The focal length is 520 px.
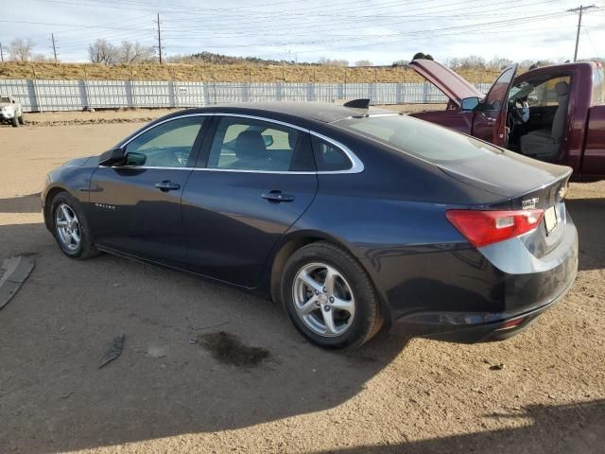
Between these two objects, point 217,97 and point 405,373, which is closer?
point 405,373

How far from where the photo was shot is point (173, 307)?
165 inches

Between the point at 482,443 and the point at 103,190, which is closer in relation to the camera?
the point at 482,443

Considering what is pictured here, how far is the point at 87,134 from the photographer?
19.9 m

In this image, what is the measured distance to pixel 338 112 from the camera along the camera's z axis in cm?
399

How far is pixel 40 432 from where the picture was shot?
2.68 metres

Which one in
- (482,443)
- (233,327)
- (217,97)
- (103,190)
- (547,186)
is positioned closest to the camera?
(482,443)

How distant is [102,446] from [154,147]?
8.86 feet

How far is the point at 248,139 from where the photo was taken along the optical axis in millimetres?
3934

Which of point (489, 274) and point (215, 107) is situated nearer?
point (489, 274)

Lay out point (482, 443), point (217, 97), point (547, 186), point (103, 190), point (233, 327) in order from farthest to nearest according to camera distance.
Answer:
point (217, 97), point (103, 190), point (233, 327), point (547, 186), point (482, 443)

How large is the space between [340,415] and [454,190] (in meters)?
1.40

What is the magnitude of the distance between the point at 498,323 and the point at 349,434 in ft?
3.31

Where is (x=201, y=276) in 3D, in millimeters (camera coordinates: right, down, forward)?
(-802, 395, 4133)

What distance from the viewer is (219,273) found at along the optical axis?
397 cm

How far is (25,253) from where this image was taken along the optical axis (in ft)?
18.0

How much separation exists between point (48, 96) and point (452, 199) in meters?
35.5

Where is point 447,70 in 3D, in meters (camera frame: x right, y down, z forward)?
(2.23, -2.40, 7.96)

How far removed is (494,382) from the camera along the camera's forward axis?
313 centimetres

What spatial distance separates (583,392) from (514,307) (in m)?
0.70

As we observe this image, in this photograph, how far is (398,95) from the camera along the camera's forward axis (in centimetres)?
4781

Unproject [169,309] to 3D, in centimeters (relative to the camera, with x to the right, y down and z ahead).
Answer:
(-106, 66, 414)

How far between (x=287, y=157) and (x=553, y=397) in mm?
2218
